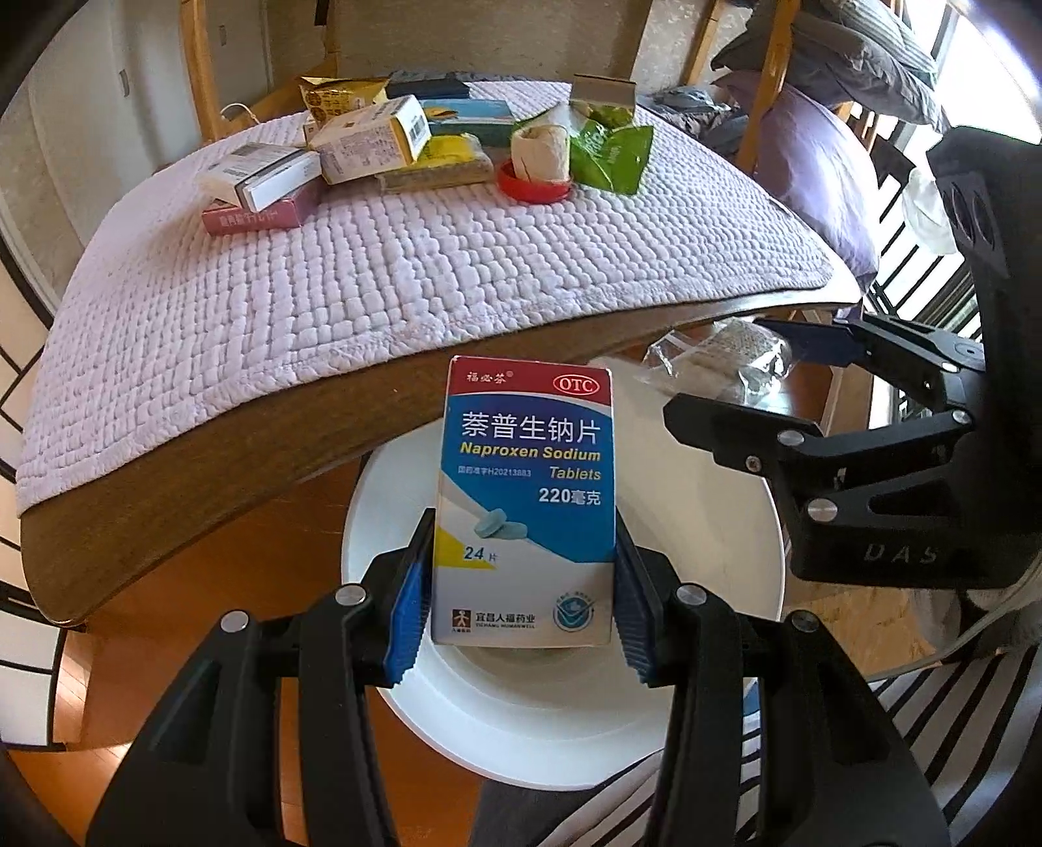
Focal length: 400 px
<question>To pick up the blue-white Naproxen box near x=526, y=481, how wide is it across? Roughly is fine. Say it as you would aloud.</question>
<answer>forty-four millimetres</answer>
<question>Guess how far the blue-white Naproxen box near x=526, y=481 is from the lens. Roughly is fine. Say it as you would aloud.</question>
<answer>ninety-seven millimetres</answer>
